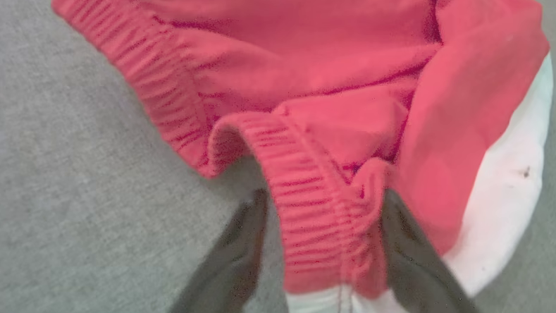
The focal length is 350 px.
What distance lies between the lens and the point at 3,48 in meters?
0.155

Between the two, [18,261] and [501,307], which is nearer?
[18,261]

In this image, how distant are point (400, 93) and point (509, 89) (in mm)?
66

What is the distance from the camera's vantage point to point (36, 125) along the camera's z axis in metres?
0.137

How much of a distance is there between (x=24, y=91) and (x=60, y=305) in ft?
0.281

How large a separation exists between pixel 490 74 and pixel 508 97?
1.7cm

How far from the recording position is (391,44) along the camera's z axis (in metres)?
0.181

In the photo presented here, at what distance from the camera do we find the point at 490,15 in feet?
0.582

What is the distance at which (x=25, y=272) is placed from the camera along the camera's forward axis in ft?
0.359

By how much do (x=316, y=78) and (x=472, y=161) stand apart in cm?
8.0

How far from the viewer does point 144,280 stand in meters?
0.115

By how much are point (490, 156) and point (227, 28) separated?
5.11 inches

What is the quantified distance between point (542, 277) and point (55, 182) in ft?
0.728

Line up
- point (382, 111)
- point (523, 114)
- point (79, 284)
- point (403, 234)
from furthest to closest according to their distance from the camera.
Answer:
1. point (523, 114)
2. point (382, 111)
3. point (79, 284)
4. point (403, 234)

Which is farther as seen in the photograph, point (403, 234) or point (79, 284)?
point (79, 284)

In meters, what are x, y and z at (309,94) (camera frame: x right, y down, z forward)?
(0.014, -0.027, 0.151)

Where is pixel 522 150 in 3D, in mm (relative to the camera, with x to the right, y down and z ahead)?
(114, -3, 147)

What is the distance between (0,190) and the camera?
0.398 feet

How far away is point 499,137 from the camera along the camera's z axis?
0.155 m

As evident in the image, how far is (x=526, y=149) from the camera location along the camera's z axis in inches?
5.78

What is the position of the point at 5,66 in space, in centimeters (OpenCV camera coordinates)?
(-10.9, -3.6, 15.0)

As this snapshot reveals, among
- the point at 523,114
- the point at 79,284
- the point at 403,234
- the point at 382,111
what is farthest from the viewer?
the point at 523,114
